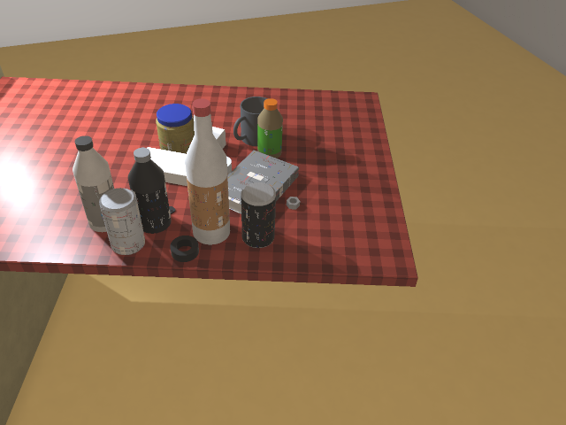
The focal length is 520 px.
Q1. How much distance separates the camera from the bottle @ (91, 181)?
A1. 97 cm.

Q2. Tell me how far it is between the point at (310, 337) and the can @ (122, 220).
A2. 108 cm.

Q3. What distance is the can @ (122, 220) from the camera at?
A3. 95 cm.

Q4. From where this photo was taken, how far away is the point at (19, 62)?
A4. 324 cm.

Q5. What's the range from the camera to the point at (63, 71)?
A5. 318 cm.

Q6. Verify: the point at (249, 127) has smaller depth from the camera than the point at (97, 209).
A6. No.

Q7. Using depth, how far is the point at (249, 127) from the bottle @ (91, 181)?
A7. 43 cm.

